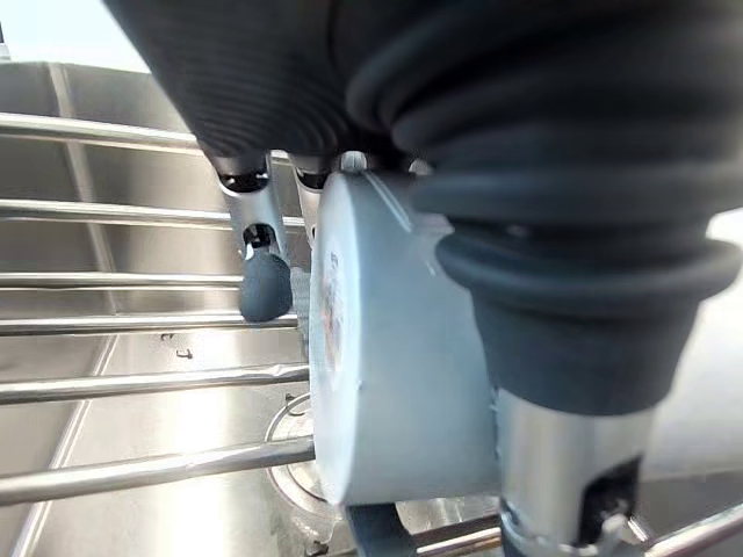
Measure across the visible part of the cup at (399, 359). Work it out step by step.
True size: about 8.0 cm
Endpoints: (386, 173), (409, 501)
Size in pixels = sqrt((409 - 386)^2 + (501 - 173)^2) = 329 px
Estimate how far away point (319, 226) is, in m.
0.101
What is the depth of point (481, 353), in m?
0.075
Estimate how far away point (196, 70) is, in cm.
7.1
